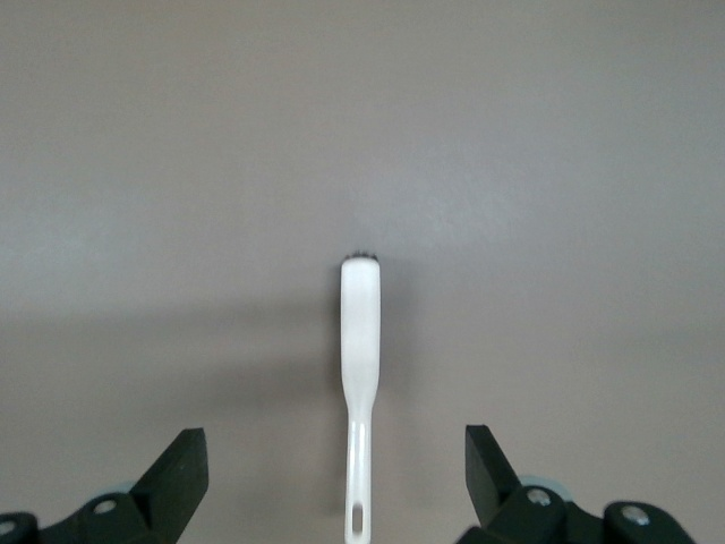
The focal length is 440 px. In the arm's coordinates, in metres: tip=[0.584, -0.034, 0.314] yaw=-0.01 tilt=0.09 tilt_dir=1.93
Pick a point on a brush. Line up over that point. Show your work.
Brush: pixel (359, 340)
Going straight down, the gripper lands at: (361, 325)
Gap right in the image ≈ -0.002 m
Gap up in the image ≈ -0.015 m
Image right, in the arm's axes = (cos(yaw), sin(yaw)) = (cos(-0.01), sin(-0.01)) = (1.000, -0.010)
Image up, in the arm's axes = (-sin(yaw), cos(yaw)) = (0.010, 1.000)
Move = gap right × image right + gap up × image up = -0.002 × (1.000, -0.010) + (-0.015) × (0.010, 1.000) = (-0.002, -0.015) m
New position = tip + move = (0.584, -0.034) + (-0.002, -0.015) = (0.582, -0.049) m
Distance to move = √((-0.002)² + (-0.015)²) = 0.015 m
Already lined up (within 0.02 m)? 0.015 < 0.02, so yes
